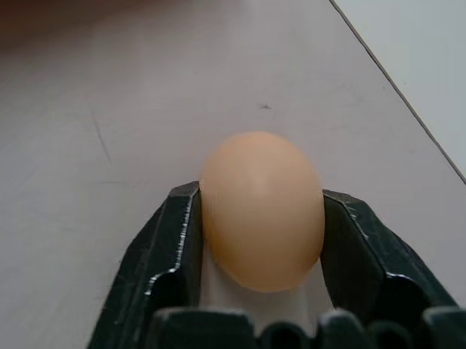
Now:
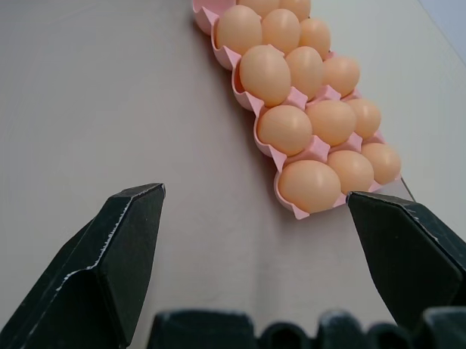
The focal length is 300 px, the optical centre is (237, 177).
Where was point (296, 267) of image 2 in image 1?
out of view
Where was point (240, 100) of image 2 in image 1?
out of view
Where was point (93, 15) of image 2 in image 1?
out of view
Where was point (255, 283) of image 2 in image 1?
out of view
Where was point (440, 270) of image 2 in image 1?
on the gripper
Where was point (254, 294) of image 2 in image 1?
out of view
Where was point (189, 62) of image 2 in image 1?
out of view
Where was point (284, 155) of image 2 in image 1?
out of view
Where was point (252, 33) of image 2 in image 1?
out of view
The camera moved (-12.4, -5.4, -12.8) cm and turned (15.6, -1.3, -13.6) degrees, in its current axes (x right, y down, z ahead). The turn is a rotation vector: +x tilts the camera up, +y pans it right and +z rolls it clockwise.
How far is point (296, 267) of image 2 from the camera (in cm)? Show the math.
Same point in image 1: out of view, so can't triangulate
Depth by eye ≈ 20.9 cm
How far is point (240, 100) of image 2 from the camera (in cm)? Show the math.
Same point in image 1: out of view, so can't triangulate
Depth by eye ≈ 24.0 cm
